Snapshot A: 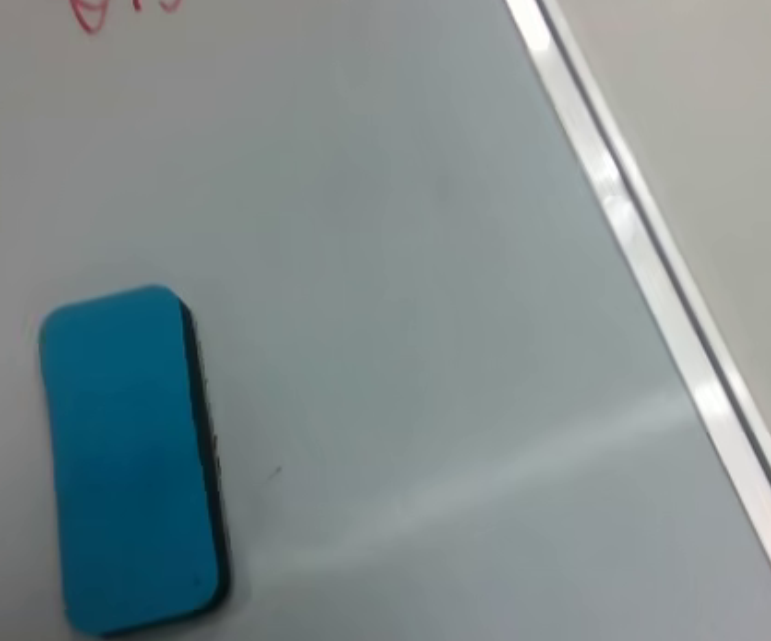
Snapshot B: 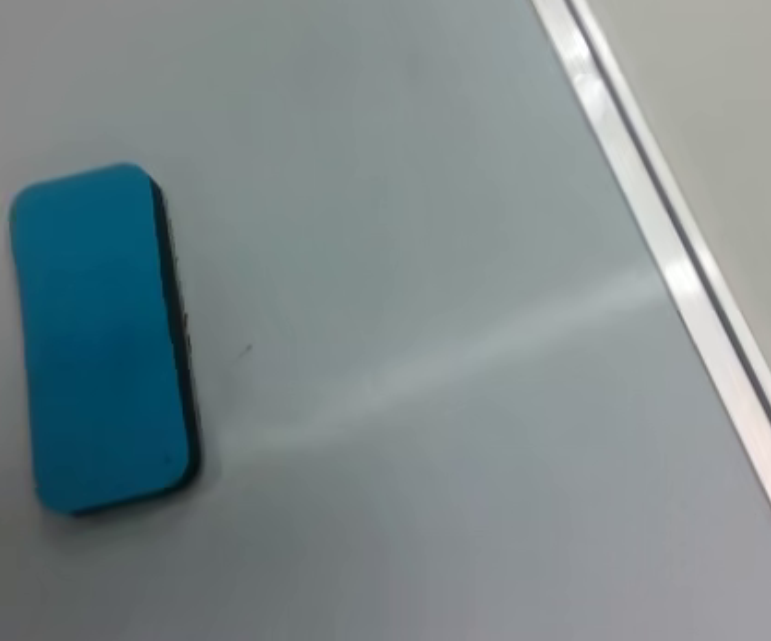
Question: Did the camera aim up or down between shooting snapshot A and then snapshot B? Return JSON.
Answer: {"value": "down"}

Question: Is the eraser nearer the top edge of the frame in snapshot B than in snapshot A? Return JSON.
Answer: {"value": "yes"}

